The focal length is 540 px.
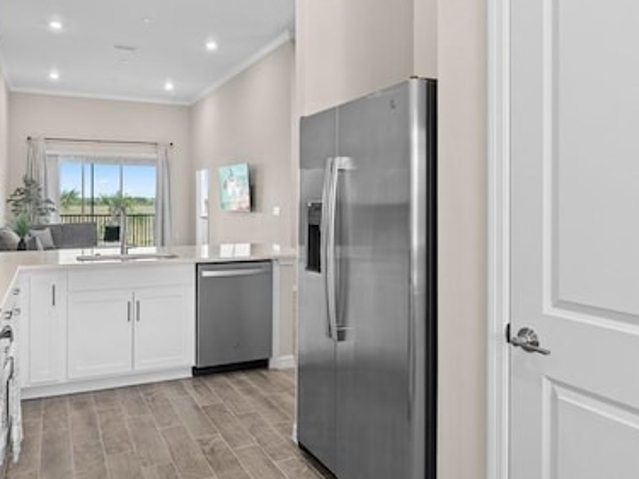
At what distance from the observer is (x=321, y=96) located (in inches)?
109

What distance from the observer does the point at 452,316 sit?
1887 mm

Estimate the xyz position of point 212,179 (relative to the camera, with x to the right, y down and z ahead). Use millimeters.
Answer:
(-1699, -943, 8276)

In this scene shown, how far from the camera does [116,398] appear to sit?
11.6 feet

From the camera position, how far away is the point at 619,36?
1349mm

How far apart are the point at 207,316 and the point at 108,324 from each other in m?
0.70

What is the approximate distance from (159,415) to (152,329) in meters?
0.69

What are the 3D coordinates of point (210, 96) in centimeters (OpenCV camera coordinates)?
(-175, -229, 834)

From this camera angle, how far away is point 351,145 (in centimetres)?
228

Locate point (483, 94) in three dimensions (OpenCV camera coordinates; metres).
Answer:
(0.50, -0.46, 1.72)

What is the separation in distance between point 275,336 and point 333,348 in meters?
1.83

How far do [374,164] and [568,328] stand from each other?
0.94 metres

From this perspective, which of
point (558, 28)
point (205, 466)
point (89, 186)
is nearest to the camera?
point (558, 28)

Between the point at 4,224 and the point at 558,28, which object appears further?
the point at 4,224

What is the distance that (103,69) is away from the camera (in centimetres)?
710

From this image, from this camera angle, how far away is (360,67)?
2.83 metres

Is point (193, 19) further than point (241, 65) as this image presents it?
No

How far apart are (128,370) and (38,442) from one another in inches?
35.6

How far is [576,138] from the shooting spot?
146cm

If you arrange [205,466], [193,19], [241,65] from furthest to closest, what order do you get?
[241,65], [193,19], [205,466]

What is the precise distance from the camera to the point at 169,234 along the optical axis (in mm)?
9339

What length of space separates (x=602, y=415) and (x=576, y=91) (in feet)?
2.69

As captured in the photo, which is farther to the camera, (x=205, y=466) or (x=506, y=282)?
(x=205, y=466)
